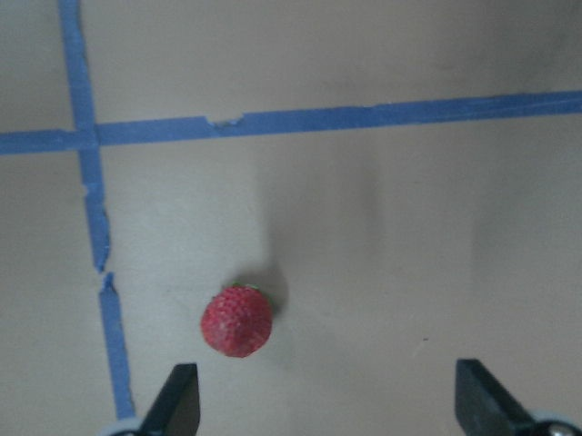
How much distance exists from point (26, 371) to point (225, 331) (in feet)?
0.379

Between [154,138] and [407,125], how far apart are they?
4.46 inches

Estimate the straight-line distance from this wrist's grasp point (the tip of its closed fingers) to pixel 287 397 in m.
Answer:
0.063

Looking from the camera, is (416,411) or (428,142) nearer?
(428,142)

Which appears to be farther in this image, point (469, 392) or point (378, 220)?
point (378, 220)

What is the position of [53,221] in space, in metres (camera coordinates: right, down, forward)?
(-0.111, 0.001, 0.196)

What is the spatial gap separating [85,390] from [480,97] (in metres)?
0.235

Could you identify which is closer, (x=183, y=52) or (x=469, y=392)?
(x=469, y=392)

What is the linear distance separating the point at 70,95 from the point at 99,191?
4.3 centimetres

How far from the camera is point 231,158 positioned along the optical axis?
19.0 cm

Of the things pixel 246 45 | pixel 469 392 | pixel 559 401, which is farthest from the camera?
pixel 559 401

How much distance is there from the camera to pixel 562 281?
0.658 feet

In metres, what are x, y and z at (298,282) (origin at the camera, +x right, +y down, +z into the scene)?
(0.003, 0.030, 0.202)

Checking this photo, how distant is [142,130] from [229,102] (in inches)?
1.62

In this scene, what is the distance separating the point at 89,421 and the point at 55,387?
0.080 feet

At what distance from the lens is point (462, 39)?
0.181 metres

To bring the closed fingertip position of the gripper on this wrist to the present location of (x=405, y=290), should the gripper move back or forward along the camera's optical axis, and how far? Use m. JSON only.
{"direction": "forward", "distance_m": 0.041}

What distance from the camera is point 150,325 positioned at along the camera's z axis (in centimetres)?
20.6

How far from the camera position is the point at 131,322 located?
205 mm

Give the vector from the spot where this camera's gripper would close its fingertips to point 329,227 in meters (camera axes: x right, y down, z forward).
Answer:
(0.005, -0.054, 0.036)

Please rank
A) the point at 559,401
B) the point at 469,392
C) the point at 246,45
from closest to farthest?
the point at 469,392
the point at 246,45
the point at 559,401

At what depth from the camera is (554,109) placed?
0.610 ft

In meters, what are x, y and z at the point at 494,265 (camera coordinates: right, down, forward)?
(0.096, 0.022, 0.199)

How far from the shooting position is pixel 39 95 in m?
0.185

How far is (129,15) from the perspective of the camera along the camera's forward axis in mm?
179

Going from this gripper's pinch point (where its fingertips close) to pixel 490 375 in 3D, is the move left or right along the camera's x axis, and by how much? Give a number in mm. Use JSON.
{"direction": "right", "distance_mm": 50}

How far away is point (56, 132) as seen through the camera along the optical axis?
0.188 m
